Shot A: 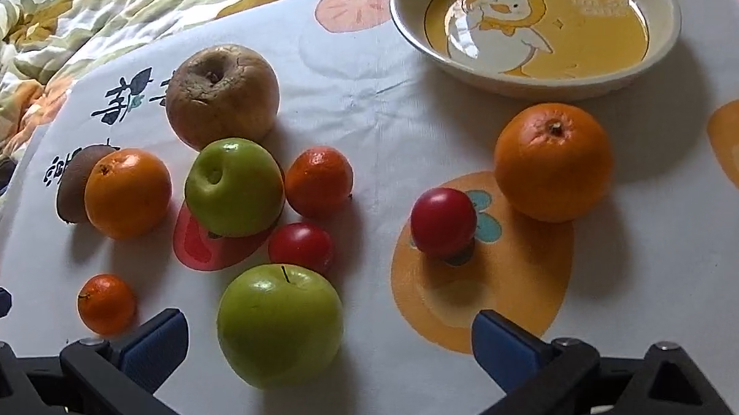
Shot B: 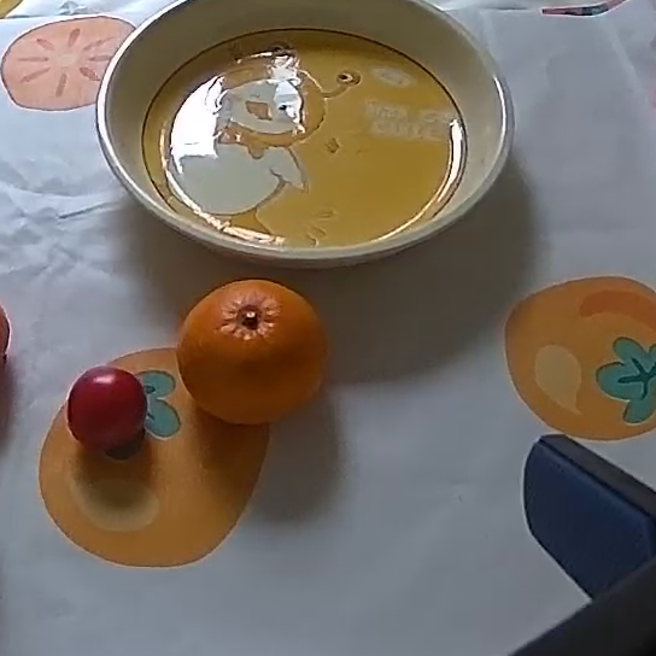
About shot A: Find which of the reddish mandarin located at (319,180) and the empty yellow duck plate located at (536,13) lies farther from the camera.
The empty yellow duck plate sits farther back.
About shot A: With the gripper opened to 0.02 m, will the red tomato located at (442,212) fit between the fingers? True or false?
false
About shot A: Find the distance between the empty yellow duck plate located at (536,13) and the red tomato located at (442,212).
That's roughly 0.184 m.
